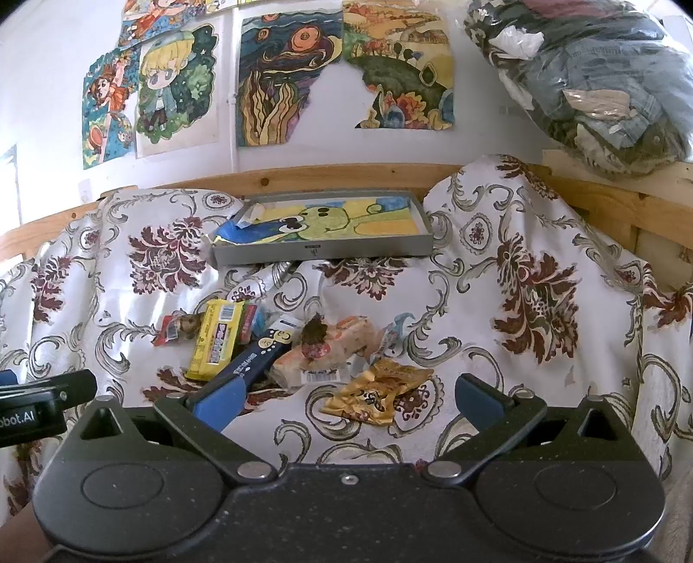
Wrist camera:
Measured from the camera, the floral bedsheet at (498, 303) is 0.367 meters away.
Measured from the camera, the crinkled gold foil snack packet at (377, 387) is 0.286 meters away.
Measured from the camera, the shallow grey tray at (322, 252) is 0.484 meters away.
